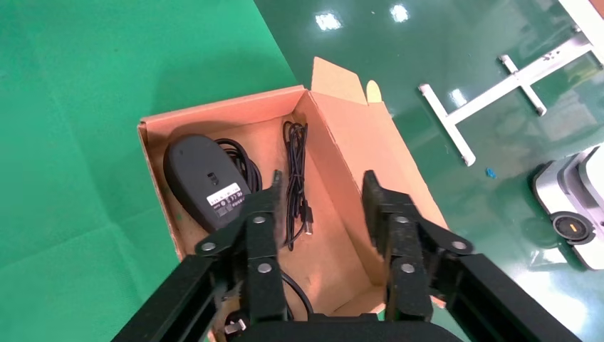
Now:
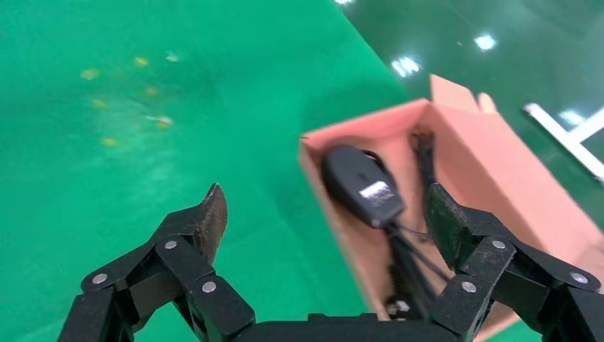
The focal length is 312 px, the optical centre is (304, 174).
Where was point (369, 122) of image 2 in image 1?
[230, 108]
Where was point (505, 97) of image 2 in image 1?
[404, 74]
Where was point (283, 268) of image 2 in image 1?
[104, 286]
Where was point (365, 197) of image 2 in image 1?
[212, 203]
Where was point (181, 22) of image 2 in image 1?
out of view
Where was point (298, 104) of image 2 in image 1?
[153, 70]
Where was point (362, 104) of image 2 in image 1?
[237, 78]
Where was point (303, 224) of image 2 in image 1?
[138, 228]
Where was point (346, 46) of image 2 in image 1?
[229, 1]
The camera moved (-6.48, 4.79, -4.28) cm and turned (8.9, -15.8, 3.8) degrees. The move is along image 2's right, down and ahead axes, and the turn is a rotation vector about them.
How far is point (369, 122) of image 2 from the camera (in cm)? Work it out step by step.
Match in image 1: (230, 108)
Lens distortion: small
Without the rotation = (230, 108) rotated by (-8.9, 15.8, -3.8) degrees = (316, 161)
Parallax in x = 316 - 369 = -53 px
Pixels from centre = 316 - 304 = 12 px
Depth = (focal length × move right - pixels from centre × move ahead) / parallax = (312 × (-6.48) - 12 × (-4.28)) / (-53) = (-2021.76 - (-51.36)) / (-53) = -1970.4 / (-53) = 37.2 cm
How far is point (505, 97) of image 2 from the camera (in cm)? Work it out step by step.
Match in image 1: (404, 74)
Lens distortion: small
Without the rotation = (404, 74) rotated by (-8.9, 15.8, -3.8) degrees = (498, 106)
Parallax in y = 106 - 97 = 9 px, too small to triangulate
Estimated depth ≈ 149.4 cm
